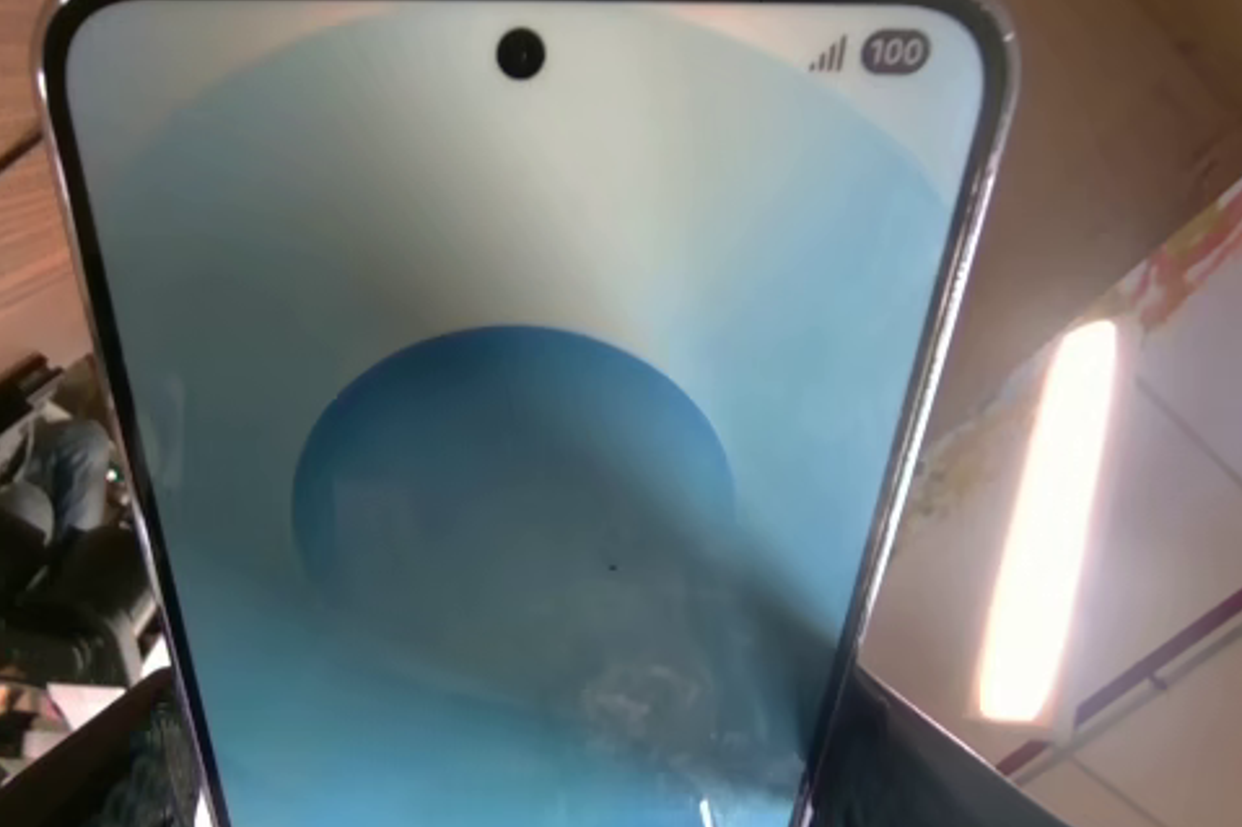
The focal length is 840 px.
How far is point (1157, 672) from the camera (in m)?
2.32
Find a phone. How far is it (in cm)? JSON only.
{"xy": [522, 226], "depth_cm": 6.6}
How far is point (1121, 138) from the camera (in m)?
0.81
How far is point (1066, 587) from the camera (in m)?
2.21
